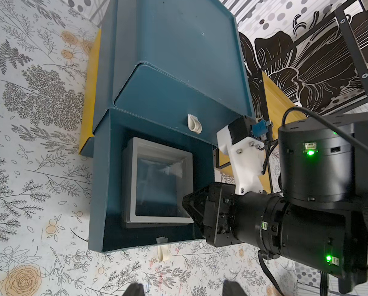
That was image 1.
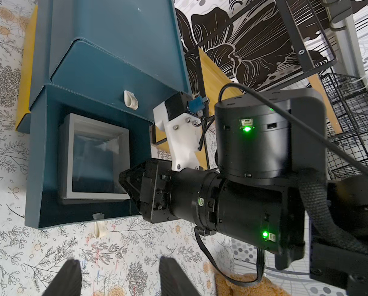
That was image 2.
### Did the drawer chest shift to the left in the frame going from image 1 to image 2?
yes

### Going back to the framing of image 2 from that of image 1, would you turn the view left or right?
right

